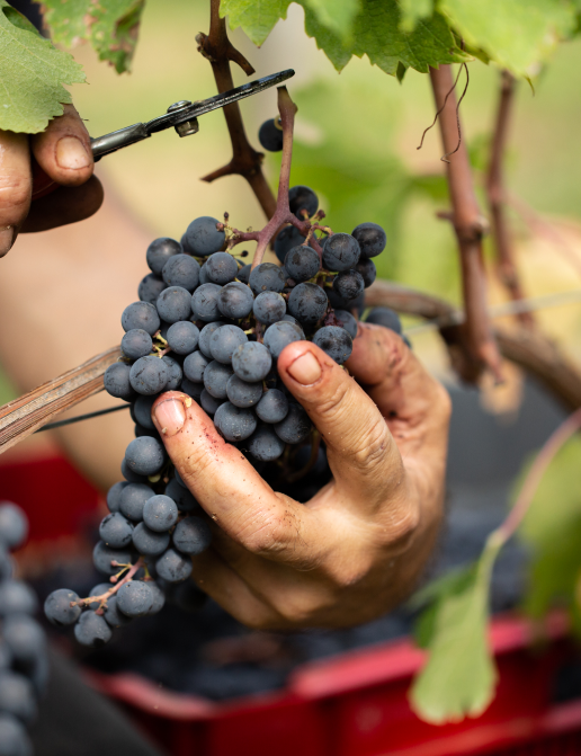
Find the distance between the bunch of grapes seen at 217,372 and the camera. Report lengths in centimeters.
33.8 centimeters.
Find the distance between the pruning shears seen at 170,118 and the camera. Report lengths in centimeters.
35.6 centimeters.
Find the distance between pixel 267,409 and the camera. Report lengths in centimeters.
33.8 centimeters.
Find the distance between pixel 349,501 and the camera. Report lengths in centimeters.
38.8 centimeters.
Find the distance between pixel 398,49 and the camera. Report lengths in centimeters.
34.6 centimeters.
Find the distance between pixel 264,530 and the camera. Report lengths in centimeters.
35.1 centimeters.
